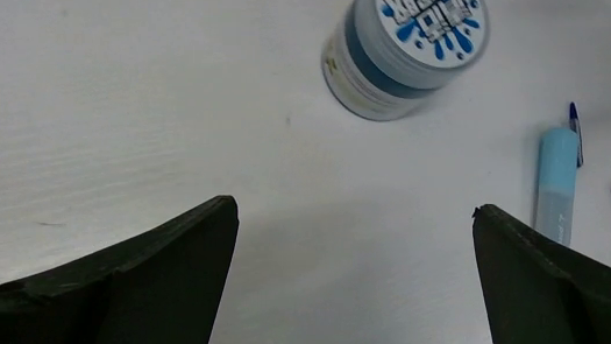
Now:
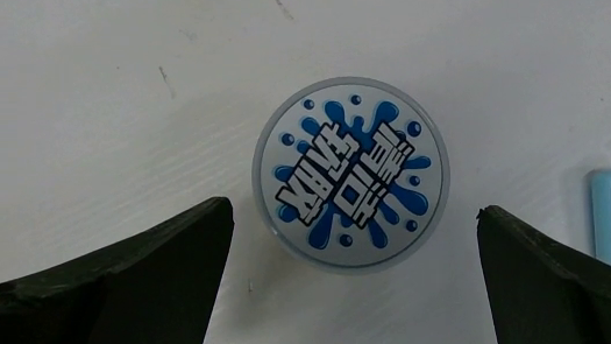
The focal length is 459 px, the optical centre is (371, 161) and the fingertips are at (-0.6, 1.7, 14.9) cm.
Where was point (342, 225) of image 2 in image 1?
[419, 35]
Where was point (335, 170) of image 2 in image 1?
[422, 3]
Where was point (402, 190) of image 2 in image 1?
[459, 33]
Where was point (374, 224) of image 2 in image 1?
[438, 44]
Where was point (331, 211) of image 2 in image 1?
[413, 24]
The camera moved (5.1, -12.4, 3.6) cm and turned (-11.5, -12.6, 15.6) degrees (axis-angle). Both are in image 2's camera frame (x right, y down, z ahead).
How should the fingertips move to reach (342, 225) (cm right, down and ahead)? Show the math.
In image 1: (419, 35)
Lens distortion: small
Corrected for the turn = (419, 35) rotated by (11.5, 12.6, -15.6) degrees = (478, -103)
Shift in y = -103 − 225 = -328 px
Pixels from centre = -103 − 161 = -264 px
Depth = (focal length × move down − pixels from centre × move ahead) ÷ shift = (459 × (-12.4) − (-264) × 3.6) ÷ (-328) = (-5691.6 − (-950.4)) ÷ (-328) = -4741.2 ÷ (-328) = 14.5 cm
Right of the camera = (x − centre x) × depth ÷ focal length = (342 − 371) × 14.5 ÷ 459 = -0.9 cm
Down from the camera = (y − centre y) × depth ÷ focal length = (225 − 161) × 14.5 ÷ 459 = 2.0 cm
Offset = (right, down, depth) − fingertips = (-0.9, 2.0, 14.5) − (-0.6, 1.7, 14.9) = (-0.3, 0.3, -0.4) cm
Between the fingers? yes
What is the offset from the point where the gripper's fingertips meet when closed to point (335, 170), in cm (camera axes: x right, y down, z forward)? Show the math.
In image 1: (422, 3)
Lens distortion: small
Corrected for the turn = (422, 3) rotated by (11.5, 12.6, -15.6) degrees = (472, -142)
Shift in y = -142 − 170 = -312 px
Pixels from centre = -142 − 161 = -303 px
Depth = (focal length × move down − pixels from centre × move ahead) ÷ shift = (459 × (-12.4) − (-303) × 3.6) ÷ (-312) = (-5691.6 − (-1090.8)) ÷ (-312) = -4600.8 ÷ (-312) = 14.7 cm
Right of the camera = (x − centre x) × depth ÷ focal length = (335 − 371) × 14.7 ÷ 459 = -1.2 cm
Down from the camera = (y − centre y) × depth ÷ focal length = (170 − 161) × 14.7 ÷ 459 = 0.3 cm
Offset = (right, down, depth) − fingertips = (-1.2, 0.3, 14.7) − (-0.6, 1.7, 14.9) = (-0.6, -1.4, -0.2) cm
Between the fingers? maybe
